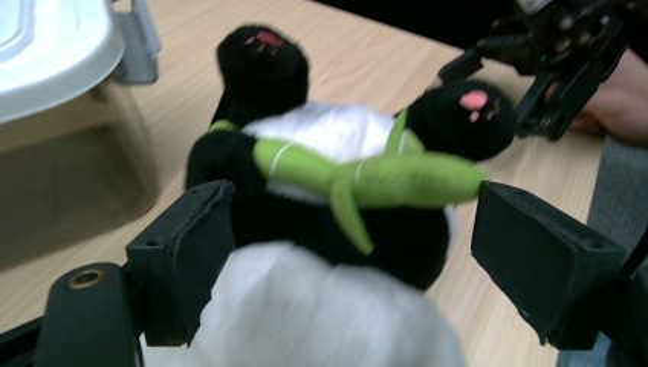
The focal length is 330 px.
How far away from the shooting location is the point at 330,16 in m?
0.435

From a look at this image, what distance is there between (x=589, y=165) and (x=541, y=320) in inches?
11.44

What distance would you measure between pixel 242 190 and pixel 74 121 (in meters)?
0.098

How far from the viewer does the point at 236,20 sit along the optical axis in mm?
427

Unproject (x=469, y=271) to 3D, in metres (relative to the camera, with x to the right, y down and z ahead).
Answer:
(0.102, 0.061, 0.232)

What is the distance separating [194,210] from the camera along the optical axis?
79 millimetres

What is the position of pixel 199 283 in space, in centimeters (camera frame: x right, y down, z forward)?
(-2.9, 2.3, 7.6)

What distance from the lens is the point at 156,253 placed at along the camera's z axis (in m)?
0.063

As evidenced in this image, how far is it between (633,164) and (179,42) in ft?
5.072

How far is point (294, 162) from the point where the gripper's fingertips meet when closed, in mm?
50

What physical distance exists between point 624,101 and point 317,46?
29.6 cm

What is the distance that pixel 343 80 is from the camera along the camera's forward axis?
35.7 cm

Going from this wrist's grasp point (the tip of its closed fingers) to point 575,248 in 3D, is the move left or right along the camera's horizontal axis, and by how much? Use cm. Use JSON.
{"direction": "right", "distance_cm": 3.9}

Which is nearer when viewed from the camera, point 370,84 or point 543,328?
point 543,328

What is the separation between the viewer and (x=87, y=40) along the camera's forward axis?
0.156m

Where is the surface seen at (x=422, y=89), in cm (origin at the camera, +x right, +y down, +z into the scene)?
(10.4, -10.0, 35.0)

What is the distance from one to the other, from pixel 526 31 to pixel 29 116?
35.2cm

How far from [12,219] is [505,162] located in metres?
0.361

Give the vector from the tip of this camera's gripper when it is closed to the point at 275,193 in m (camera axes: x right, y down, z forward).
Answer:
(-0.033, -0.003, 0.048)

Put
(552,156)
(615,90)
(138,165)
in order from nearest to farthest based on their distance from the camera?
(138,165) → (615,90) → (552,156)

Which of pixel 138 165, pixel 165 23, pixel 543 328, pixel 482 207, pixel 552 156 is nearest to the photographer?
pixel 543 328

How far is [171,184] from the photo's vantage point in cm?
27.2

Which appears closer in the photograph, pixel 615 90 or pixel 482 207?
pixel 482 207

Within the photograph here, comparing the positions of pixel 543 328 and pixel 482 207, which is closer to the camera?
pixel 543 328

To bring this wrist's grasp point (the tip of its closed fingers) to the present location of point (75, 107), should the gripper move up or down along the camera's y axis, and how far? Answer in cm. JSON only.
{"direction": "up", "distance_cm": 4.6}

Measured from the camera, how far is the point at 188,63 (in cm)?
37.1

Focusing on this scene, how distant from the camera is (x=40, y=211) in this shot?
20.4 centimetres
